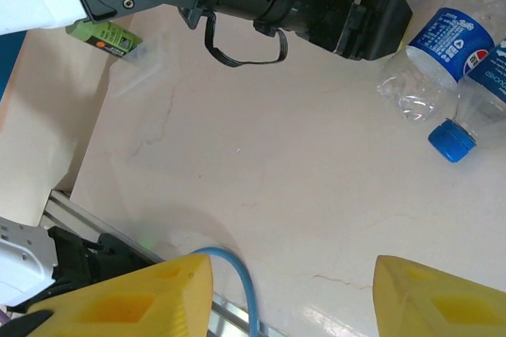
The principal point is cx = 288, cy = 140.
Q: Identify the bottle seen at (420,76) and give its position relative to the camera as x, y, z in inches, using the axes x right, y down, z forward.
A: (4.4, -2.1, 12.2)
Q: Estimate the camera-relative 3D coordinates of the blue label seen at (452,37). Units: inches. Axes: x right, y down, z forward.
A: (5.0, -3.1, 11.2)
